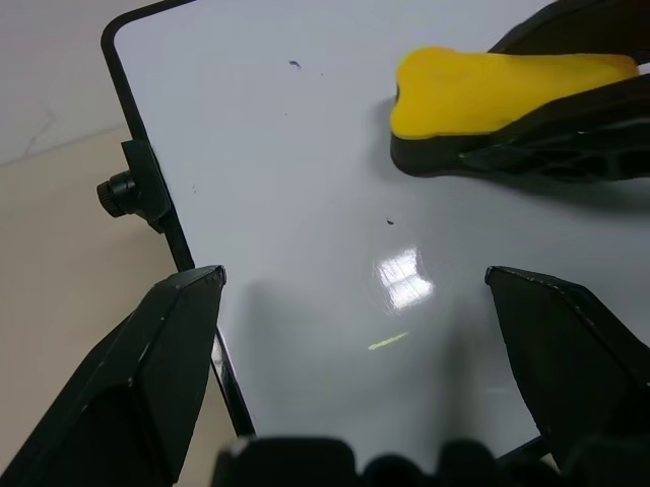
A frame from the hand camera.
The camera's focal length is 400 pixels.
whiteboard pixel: 306,183
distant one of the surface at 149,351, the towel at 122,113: not visible
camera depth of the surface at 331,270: 120 millimeters
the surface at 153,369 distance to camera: 64 millimeters
